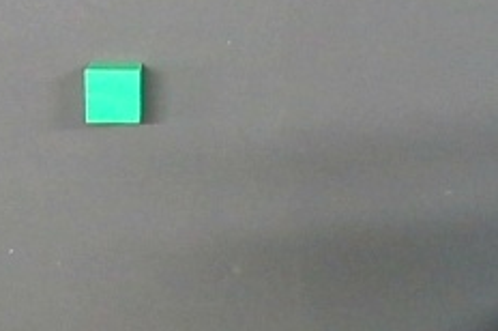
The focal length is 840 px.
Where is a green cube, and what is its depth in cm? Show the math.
Pixel: (112, 80)
Edge pixels: (113, 63), (113, 123)
Apparent size = 123 - 63 = 60 px
Physical size ≈ 3.9 cm
Distance = focal length * physical size / apparent size = 840 * 3.9 / 60 = 54.6 cm
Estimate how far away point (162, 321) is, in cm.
59.5
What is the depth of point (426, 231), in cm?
58.3
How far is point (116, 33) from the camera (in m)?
0.558
